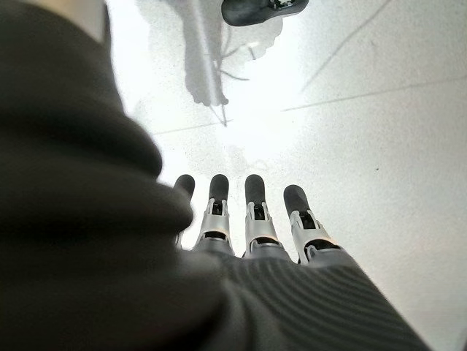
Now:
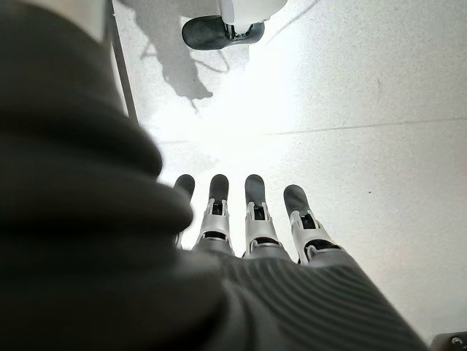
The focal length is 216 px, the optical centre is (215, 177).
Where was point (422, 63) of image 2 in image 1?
[420, 17]
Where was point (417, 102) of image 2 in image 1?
[421, 61]
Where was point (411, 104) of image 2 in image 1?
[413, 65]
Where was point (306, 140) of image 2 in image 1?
[298, 118]
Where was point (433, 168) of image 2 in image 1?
[448, 136]
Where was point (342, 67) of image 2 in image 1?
[329, 32]
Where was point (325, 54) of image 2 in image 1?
[308, 20]
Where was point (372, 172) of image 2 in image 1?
[377, 147]
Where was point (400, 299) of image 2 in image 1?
[427, 287]
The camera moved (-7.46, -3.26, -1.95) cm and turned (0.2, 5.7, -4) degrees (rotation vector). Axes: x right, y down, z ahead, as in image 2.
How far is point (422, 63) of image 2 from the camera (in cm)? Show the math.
In image 1: (420, 17)
Lens distortion: too large to triangulate
Depth ≈ 45.8 cm
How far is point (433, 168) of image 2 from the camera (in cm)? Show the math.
In image 1: (448, 136)
Lens distortion: too large to triangulate
Depth ≈ 54.5 cm
